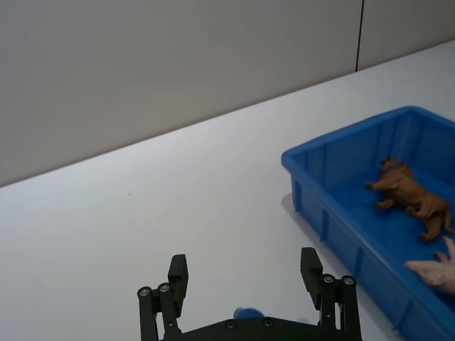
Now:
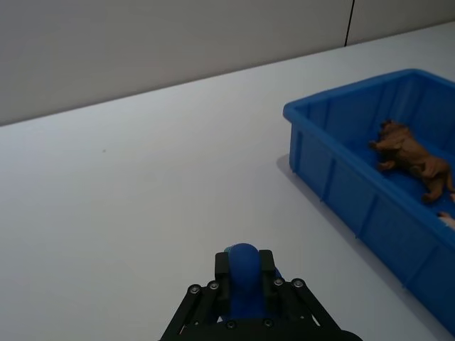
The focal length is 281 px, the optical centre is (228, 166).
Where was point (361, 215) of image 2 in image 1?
[353, 259]
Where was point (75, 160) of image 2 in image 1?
[103, 202]
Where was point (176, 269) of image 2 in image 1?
[187, 308]
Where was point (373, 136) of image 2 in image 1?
[374, 172]
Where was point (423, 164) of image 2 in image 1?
[419, 203]
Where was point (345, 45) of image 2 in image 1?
[356, 69]
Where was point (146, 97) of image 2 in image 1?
[165, 136]
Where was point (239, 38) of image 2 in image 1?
[249, 74]
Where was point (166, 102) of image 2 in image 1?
[183, 141]
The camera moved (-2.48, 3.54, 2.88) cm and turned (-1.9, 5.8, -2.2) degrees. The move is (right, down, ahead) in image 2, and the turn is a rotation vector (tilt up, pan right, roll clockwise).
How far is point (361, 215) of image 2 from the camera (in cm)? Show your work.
Match in image 1: (353, 259)
Lens distortion: small
Without the rotation = (353, 259) rotated by (1.9, -5.8, 2.2) degrees = (316, 249)
Shift in x = 316 - 361 = -45 px
Pixels from centre = 316 - 228 = 88 px
Depth = (focal length * move right - pixels from centre * move ahead) / shift = (281 * (-2.48) - 88 * 2.88) / (-45) = (-696.88 - 253.44) / (-45) = -950.32 / (-45) = 21.1 cm
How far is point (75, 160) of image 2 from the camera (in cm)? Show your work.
Match in image 1: (103, 202)
Lens distortion: small
Without the rotation = (103, 202) rotated by (1.9, -5.8, 2.2) degrees = (67, 189)
Shift in y = 189 - 160 = 29 px
Pixels from centre = 189 - 166 = 23 px
Depth = (focal length * move down - pixels from centre * move ahead) / shift = (281 * 3.54 - 23 * 2.88) / 29 = (994.74 - 66.24) / 29 = 928.5 / 29 = 32.0 cm
